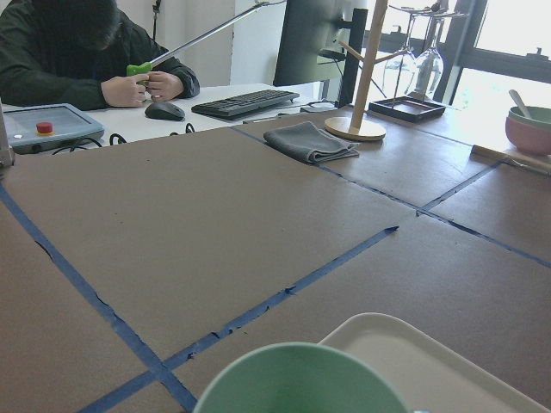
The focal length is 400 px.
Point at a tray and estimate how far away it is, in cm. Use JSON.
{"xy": [410, 109], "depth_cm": 102.7}
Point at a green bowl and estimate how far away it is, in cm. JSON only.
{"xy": [305, 378], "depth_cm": 21.9}
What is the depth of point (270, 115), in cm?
125.7
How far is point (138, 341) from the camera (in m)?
0.281
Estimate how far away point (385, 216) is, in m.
0.503
